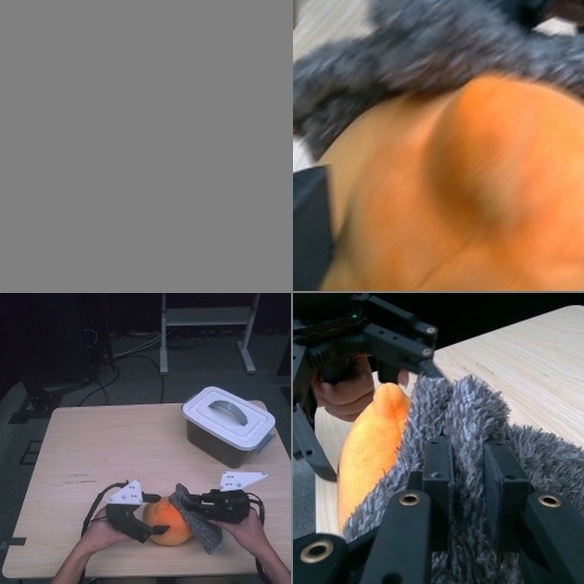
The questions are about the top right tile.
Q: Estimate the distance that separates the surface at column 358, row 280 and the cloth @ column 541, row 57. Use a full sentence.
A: The 3D distance between the surface at column 358, row 280 and the cloth @ column 541, row 57 comes to 76 mm.
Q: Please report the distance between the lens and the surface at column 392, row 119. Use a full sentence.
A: The surface at column 392, row 119 appears at a camera distance of 113 mm.
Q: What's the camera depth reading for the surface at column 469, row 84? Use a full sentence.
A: The distance between the lens and the surface at column 469, row 84 is 102 mm.
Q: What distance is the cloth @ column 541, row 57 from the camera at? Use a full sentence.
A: In this image, the depth of the cloth @ column 541, row 57 is roughly 115 mm.
